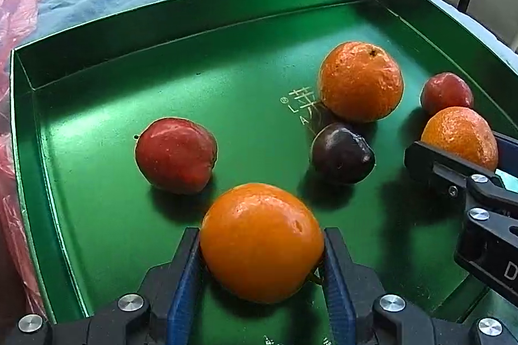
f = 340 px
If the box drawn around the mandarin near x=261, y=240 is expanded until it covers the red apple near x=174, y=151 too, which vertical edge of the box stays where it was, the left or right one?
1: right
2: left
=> 1
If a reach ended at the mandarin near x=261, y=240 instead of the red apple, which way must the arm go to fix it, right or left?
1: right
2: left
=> 2
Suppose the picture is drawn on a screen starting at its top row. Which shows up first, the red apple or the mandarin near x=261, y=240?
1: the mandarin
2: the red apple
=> 2
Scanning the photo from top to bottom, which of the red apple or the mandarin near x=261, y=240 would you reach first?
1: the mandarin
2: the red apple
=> 2
